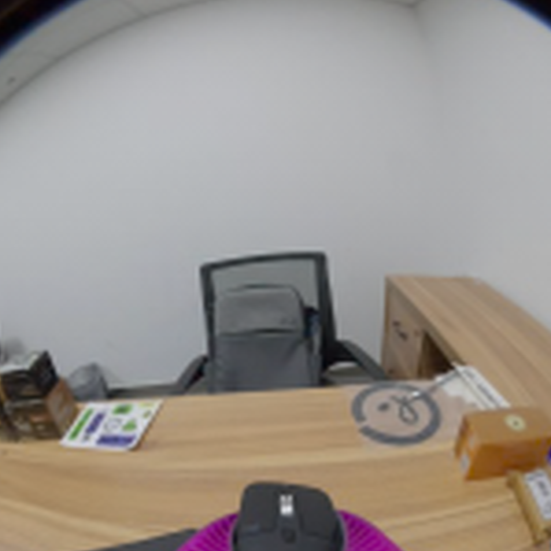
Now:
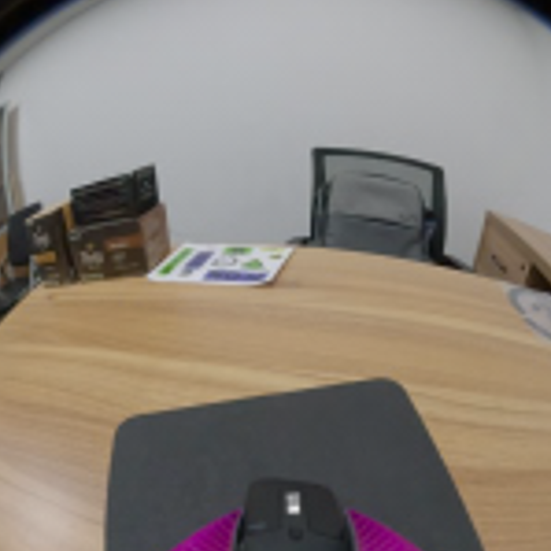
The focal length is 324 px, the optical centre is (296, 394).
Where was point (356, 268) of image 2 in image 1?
[206, 415]
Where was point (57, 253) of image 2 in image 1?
[0, 419]
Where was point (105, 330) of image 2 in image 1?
[38, 491]
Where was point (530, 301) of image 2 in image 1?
[379, 400]
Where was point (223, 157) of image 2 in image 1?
[142, 269]
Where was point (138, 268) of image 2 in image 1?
[54, 435]
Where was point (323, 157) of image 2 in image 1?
[211, 272]
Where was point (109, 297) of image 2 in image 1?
[39, 460]
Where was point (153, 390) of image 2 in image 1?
[66, 539]
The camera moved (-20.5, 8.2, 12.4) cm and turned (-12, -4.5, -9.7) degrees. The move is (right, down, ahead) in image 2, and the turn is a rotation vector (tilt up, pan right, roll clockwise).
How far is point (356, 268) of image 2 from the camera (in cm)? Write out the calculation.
In image 1: (206, 415)
Lens distortion: too large to triangulate
Depth by eye ≈ 45.8 cm
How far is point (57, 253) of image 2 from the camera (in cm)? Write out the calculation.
In image 1: (0, 419)
Lens distortion: too large to triangulate
Depth by eye ≈ 38.9 cm
